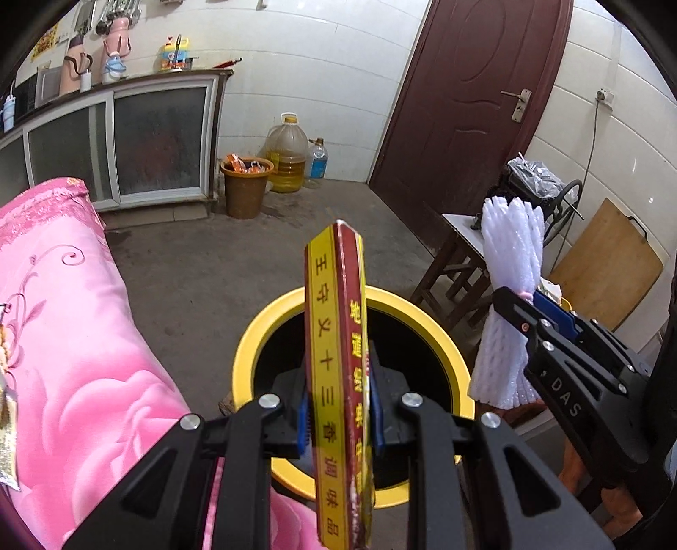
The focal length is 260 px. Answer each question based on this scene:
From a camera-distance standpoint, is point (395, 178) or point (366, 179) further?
point (366, 179)

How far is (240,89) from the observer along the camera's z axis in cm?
114.8

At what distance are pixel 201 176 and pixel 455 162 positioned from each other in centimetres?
130.5

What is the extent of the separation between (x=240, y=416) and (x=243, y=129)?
5.794 feet

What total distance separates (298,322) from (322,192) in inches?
60.13

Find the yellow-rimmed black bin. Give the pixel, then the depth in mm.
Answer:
(424, 319), 341 mm

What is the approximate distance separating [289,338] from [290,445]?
0.265m

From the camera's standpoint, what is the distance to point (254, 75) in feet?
3.643

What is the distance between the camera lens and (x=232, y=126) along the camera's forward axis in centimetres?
131.1

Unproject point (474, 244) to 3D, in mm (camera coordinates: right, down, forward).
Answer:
(422, -136, 725)

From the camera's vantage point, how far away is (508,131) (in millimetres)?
853

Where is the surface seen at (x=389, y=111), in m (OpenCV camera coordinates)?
(0.380, -1.322, 1.588)

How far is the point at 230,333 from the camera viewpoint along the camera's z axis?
0.792m

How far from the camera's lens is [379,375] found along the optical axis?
9.0 centimetres

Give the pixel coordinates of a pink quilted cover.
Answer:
(71, 321)

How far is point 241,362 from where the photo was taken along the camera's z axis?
23.3 cm

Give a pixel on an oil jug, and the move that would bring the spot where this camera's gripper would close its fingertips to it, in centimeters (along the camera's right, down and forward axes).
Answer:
(287,152), offset (-30.5, -85.1, 126.9)

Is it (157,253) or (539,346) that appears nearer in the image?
(539,346)

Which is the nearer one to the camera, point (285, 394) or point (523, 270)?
point (285, 394)

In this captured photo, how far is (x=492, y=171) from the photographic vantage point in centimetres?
100.4
